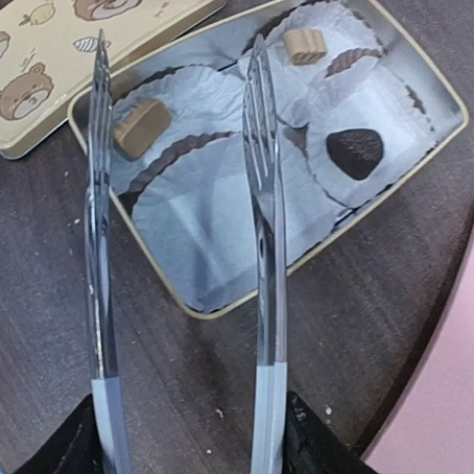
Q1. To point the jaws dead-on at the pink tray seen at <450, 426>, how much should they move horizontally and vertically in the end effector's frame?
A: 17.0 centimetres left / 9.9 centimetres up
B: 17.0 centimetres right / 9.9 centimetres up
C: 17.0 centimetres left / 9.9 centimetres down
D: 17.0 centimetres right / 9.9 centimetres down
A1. D

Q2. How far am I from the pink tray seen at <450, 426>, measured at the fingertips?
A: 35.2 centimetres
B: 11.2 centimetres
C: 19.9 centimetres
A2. C

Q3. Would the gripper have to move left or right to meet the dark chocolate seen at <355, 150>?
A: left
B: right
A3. B

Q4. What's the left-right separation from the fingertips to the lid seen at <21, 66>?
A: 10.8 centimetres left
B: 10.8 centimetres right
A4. A

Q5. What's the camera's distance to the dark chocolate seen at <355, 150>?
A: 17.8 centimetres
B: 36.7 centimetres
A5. A

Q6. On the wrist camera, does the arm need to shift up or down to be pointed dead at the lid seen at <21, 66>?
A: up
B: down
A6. A

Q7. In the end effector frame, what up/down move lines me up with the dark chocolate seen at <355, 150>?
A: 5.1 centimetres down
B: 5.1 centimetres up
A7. B

